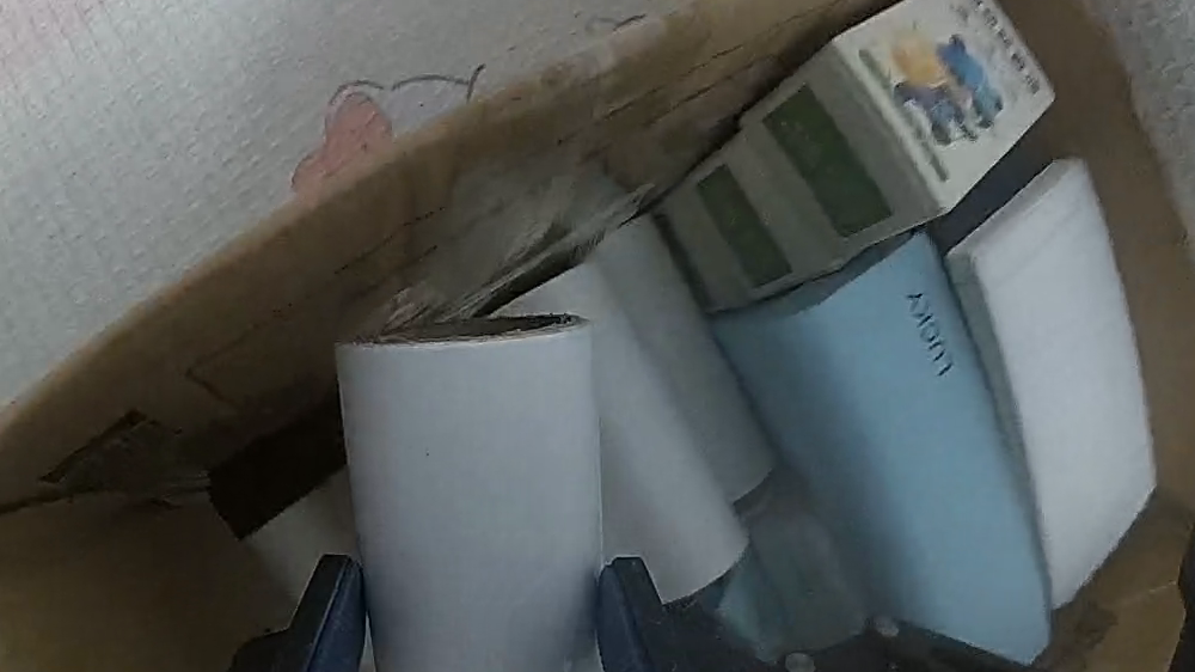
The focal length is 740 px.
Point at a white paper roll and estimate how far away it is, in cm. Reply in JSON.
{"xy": [470, 422], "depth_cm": 10.8}
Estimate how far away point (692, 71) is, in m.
0.134
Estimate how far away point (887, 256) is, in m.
0.181
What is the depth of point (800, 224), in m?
0.196
